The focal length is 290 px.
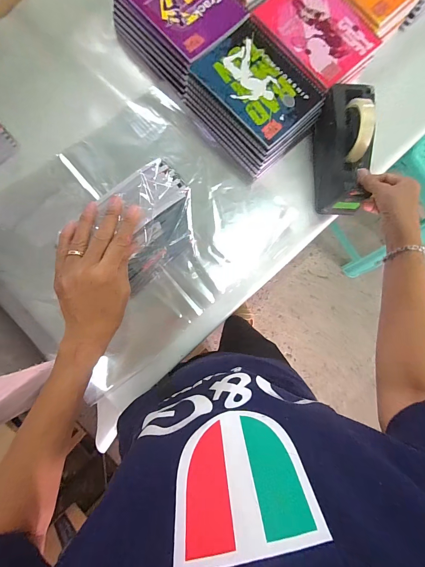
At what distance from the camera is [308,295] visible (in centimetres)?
128.4

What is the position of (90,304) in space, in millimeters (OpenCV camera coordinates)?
(-128, 22, 306)

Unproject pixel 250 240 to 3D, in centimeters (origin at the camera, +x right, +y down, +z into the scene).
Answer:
(6.7, -7.7, 51.2)

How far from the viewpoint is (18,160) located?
52.3cm

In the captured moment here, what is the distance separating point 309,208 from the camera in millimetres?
524

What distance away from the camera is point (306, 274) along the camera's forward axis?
4.245 ft

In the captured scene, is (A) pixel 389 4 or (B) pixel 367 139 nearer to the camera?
(B) pixel 367 139

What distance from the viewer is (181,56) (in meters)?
0.485

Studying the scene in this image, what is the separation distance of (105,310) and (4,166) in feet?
1.319

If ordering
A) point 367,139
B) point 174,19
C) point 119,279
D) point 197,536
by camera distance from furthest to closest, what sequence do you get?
point 174,19, point 367,139, point 119,279, point 197,536

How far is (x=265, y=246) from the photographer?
502 millimetres

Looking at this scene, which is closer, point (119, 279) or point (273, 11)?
point (119, 279)

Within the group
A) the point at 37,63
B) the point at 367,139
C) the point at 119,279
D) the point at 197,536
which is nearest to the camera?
the point at 197,536

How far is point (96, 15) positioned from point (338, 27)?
17.11 inches

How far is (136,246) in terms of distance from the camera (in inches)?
13.67

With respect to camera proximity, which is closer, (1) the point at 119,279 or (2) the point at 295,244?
(1) the point at 119,279

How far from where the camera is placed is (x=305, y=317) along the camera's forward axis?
4.156 ft

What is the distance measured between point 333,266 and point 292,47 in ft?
3.101

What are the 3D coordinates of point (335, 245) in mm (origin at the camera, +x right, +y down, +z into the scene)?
(526, -163, 1245)

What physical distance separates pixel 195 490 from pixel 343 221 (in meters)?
1.190

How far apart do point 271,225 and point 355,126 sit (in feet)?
0.643

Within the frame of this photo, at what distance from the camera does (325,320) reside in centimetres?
126.0

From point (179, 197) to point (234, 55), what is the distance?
33.0 centimetres
